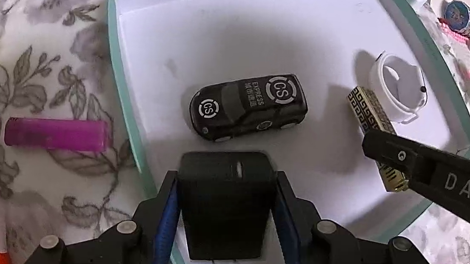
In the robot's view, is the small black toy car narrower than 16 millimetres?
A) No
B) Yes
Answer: A)
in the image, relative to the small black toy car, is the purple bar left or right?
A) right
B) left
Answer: B)
